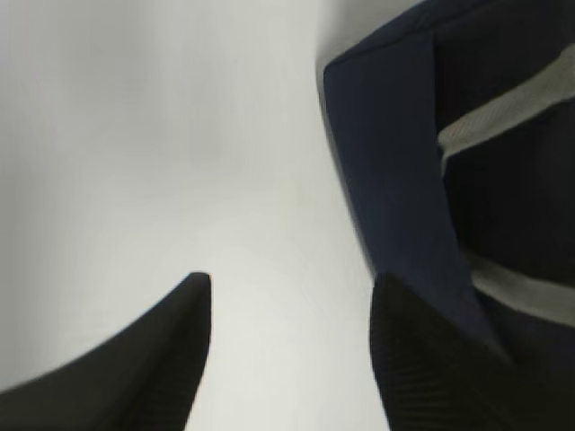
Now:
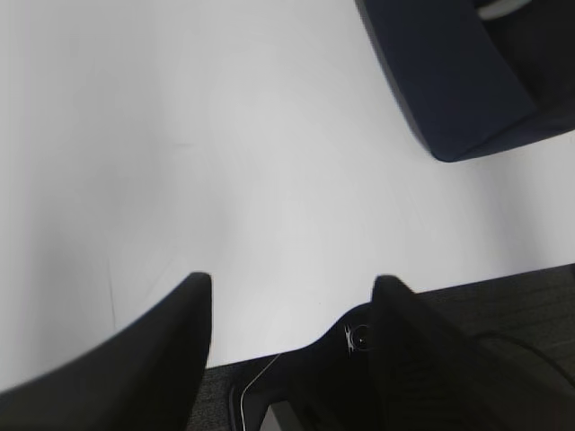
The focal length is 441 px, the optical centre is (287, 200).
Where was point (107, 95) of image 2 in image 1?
[24, 277]
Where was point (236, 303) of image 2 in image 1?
out of view
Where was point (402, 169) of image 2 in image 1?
[357, 350]
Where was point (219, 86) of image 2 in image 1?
[158, 260]
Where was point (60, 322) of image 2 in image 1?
out of view
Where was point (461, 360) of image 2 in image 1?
on the gripper
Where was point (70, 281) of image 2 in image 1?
out of view
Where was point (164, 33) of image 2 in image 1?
[93, 197]
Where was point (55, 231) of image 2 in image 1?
out of view
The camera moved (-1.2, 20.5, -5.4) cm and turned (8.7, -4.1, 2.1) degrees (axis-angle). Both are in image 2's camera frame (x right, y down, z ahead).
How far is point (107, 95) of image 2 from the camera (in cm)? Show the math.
In image 1: (24, 277)
Lens distortion: small
With the camera's turn undone = (24, 277) rotated by (-8.7, 4.1, -2.1) degrees = (60, 353)
Disparity in y = 353 - 95 = 258 px
Pixels from centre = 353 - 200 = 153 px
Depth = (focal length * move down - pixels from centre * move ahead) / disparity = (441 * 20.5 - 153 * (-5.4)) / 258 = (9040.5 - (-826.2)) / 258 = 9866.7 / 258 = 38.2 cm
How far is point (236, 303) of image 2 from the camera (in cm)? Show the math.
In image 1: out of view, so can't triangulate
Depth by eye: about 36.3 cm
